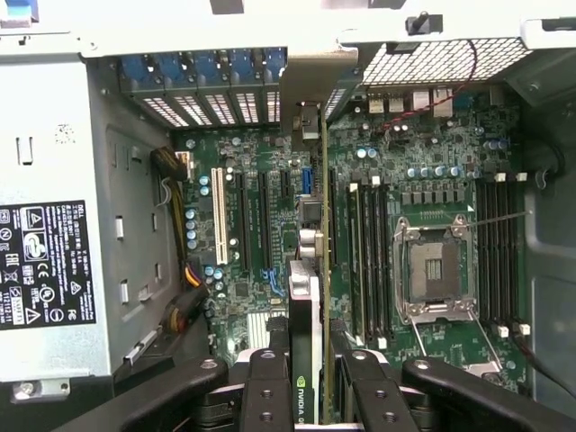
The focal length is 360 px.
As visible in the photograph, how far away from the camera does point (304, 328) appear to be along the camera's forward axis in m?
0.130

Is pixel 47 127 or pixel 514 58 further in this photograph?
pixel 514 58

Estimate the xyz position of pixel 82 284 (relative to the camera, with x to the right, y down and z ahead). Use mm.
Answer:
(-106, 33, 182)

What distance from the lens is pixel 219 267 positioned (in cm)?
32.6

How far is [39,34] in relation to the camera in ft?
0.573

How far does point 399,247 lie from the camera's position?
33.3cm

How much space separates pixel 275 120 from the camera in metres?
0.309

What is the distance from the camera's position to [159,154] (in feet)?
0.841

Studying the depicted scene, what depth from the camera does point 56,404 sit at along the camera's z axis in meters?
0.184

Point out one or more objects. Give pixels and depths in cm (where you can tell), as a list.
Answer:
- bracket [311,85]
- board [243,270]: 32.5 cm

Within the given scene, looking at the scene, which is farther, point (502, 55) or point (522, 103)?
point (522, 103)

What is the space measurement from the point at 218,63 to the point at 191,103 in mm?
45

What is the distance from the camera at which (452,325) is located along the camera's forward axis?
13.37 inches

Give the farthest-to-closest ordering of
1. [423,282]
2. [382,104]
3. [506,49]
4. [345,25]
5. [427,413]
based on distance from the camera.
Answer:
[423,282] > [382,104] > [506,49] > [345,25] > [427,413]

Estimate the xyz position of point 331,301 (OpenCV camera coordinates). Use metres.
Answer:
(0.042, 0.077, 0.334)

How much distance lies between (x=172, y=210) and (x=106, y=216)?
0.119 meters

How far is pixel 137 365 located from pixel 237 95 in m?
0.179

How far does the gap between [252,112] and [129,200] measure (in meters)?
0.117
